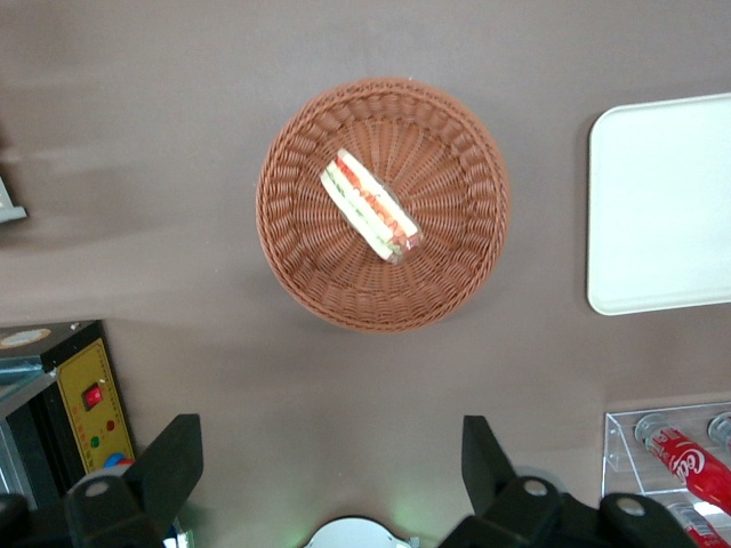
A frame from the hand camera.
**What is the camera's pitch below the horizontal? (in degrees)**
Approximately 75°

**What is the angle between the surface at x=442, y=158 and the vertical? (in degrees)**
Approximately 89°

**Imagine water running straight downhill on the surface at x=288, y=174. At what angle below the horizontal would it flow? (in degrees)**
Approximately 59°

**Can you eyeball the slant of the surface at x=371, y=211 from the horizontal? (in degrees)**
Approximately 43°

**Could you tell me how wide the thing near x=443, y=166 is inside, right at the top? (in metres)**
Approximately 0.28 metres

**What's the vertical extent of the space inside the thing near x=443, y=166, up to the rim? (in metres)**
Approximately 0.05 metres

